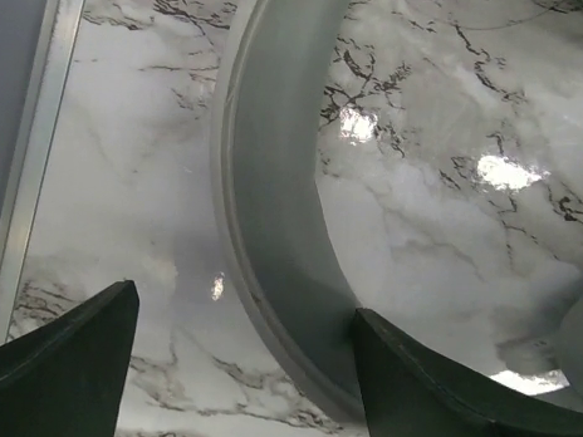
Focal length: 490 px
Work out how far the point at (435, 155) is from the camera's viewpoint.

Depth: 172 millimetres.

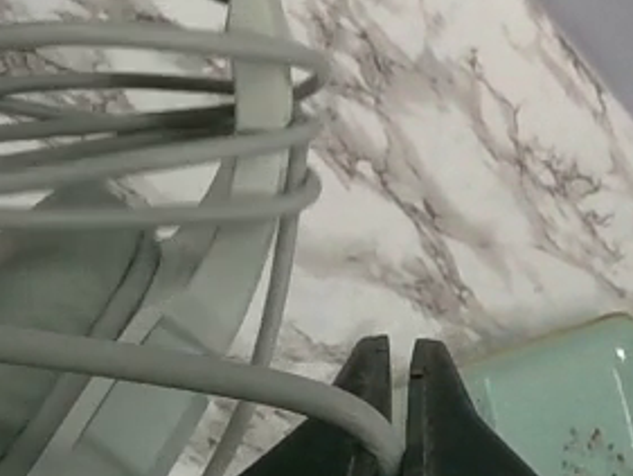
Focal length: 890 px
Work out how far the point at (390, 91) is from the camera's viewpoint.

Depth: 554 millimetres.

